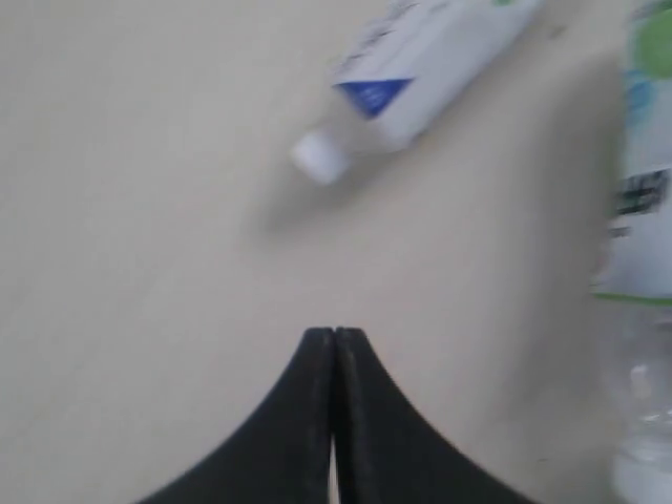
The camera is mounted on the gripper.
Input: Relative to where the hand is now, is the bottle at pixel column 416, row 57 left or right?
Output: Right.
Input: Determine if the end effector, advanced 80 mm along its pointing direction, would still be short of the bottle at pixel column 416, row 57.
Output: Yes.
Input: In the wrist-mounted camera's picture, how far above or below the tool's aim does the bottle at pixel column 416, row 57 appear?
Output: 61 mm up.
